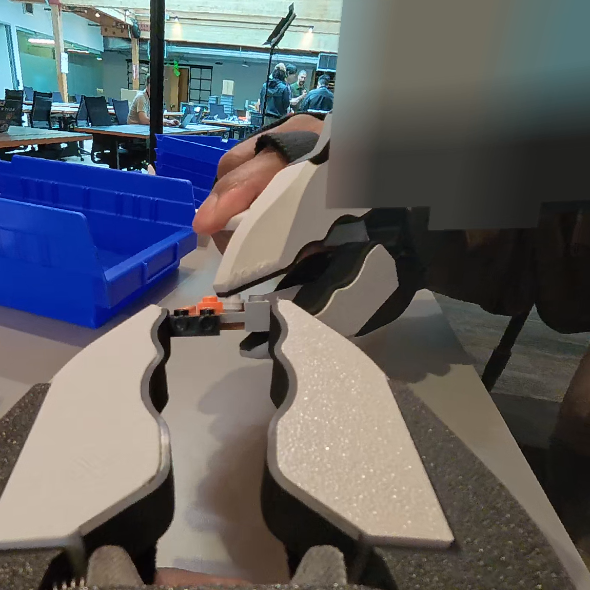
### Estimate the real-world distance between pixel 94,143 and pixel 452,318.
381.6 centimetres.

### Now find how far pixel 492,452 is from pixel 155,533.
27.4 centimetres.

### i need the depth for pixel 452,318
240.3 centimetres.

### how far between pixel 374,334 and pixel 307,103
528.0 centimetres.

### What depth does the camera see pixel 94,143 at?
415.9 centimetres.

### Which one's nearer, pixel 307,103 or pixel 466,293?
Pixel 466,293.

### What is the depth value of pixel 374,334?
41.9 centimetres.

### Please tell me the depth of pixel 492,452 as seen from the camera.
28.9 centimetres.

